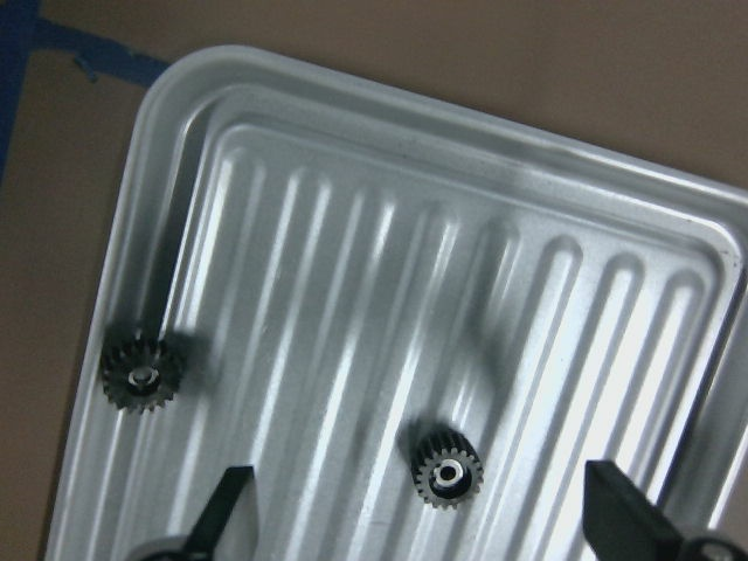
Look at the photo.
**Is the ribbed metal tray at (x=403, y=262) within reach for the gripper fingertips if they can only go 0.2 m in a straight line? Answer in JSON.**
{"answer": true}

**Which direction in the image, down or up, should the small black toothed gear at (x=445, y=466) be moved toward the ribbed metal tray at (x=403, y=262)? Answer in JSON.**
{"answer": "up"}

